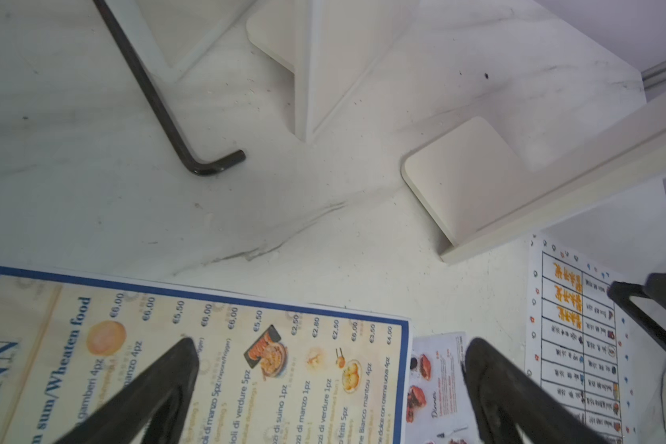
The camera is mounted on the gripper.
Would shifting the gripper to the right, as the camera sees it, shrink its sideways misalignment with the small food-photo card at [436, 379]? -> Yes.
Assuming the lens faces north, is the hex key at [153, 97] east or west of the small food-photo card at [436, 379]? -> West.
Measuring distance in pixels from the image's bottom edge, which of the small food-photo card at [436, 379] or the hex key at [153, 97] is closer? -> The small food-photo card.
